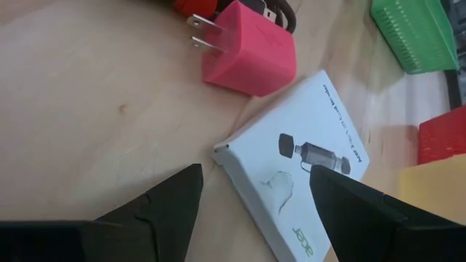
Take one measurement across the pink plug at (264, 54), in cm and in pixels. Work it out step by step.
Physical size ≈ 4.7 cm
Endpoints: (206, 36), (296, 64)
Size in the image = √((296 - 206)² + (64 - 36)²) = 94 px
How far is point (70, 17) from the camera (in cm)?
8.6
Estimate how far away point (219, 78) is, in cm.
10.9
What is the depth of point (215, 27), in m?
0.11
